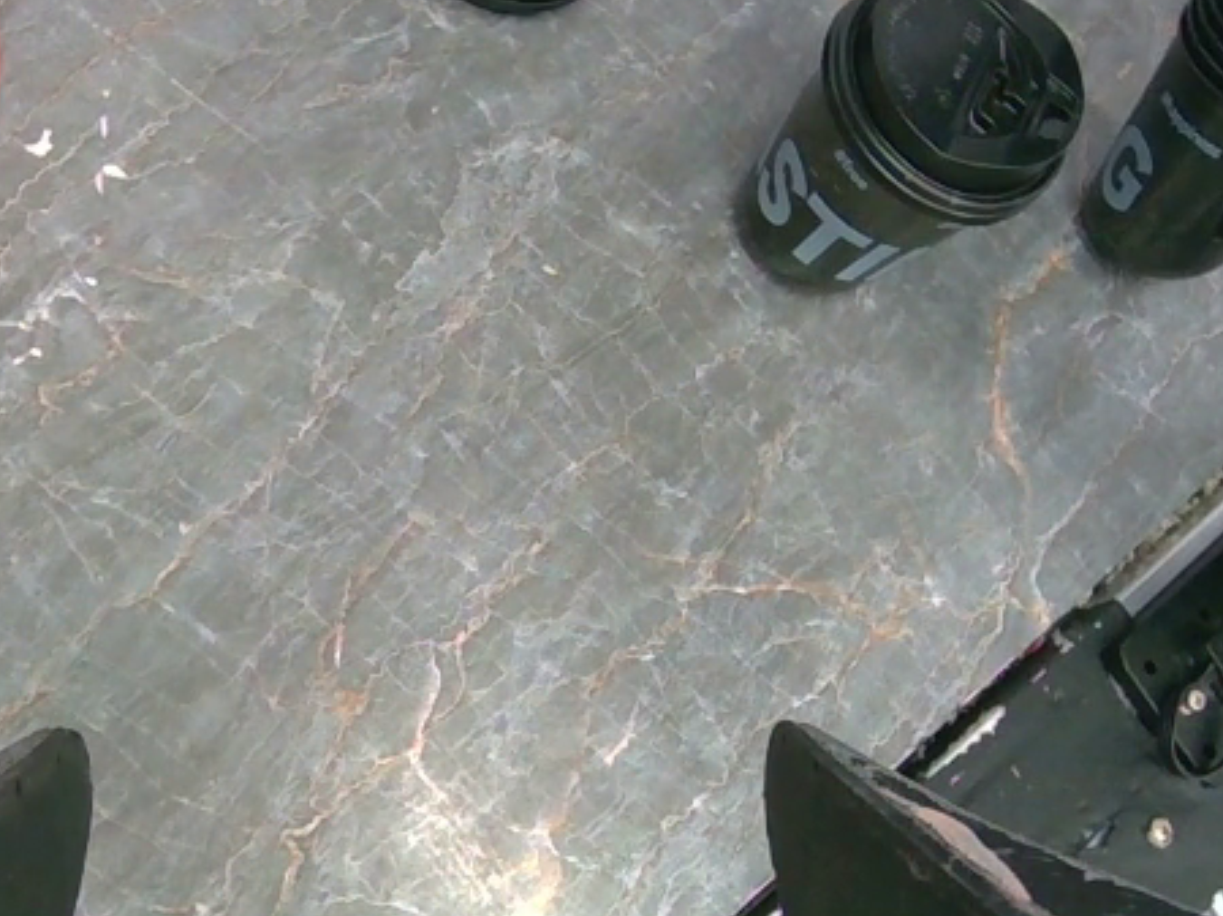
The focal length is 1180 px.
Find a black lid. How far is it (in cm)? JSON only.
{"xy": [966, 58], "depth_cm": 37.8}
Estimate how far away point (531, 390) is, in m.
0.425
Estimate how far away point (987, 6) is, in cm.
38.4
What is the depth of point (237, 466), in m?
0.390
